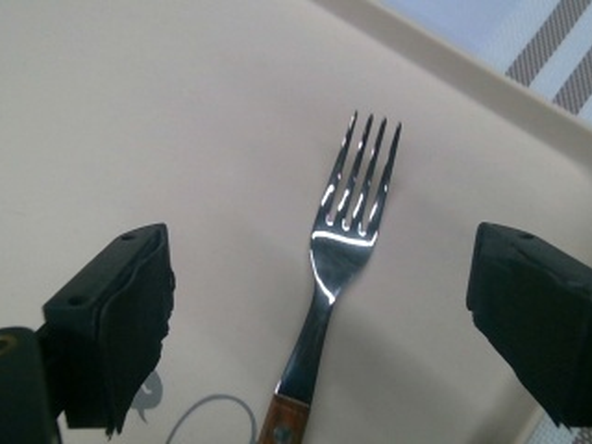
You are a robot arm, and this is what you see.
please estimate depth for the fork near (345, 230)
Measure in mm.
About 161 millimeters

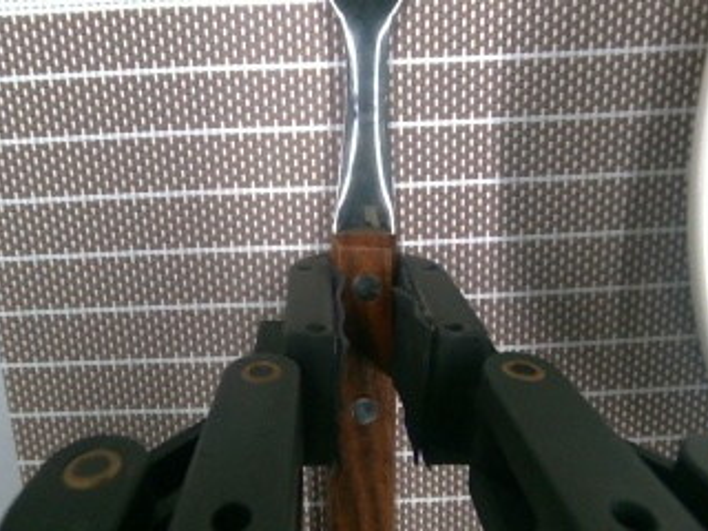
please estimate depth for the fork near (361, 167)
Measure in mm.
About 92 millimeters

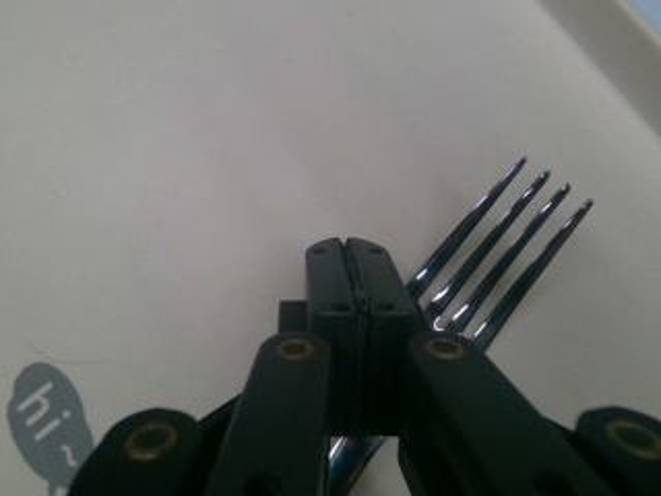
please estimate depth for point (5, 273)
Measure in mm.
About 118 millimeters

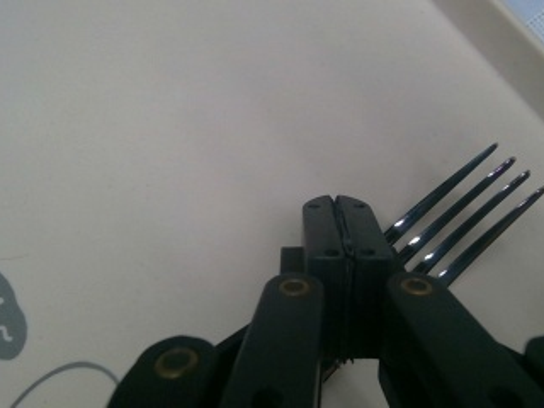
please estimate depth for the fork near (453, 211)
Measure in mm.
About 111 millimeters

